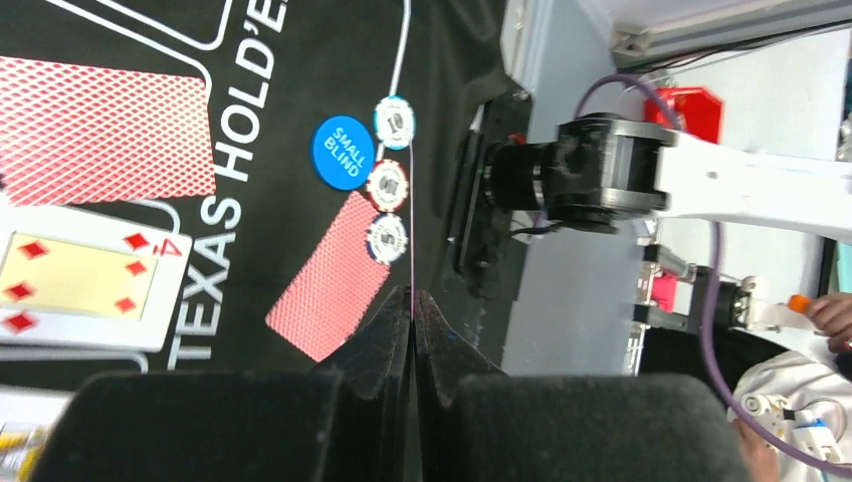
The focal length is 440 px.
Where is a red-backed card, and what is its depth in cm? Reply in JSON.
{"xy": [104, 130], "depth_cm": 20.7}
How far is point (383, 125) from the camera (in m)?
0.322
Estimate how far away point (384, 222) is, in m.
0.332
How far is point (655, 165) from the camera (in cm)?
31.4
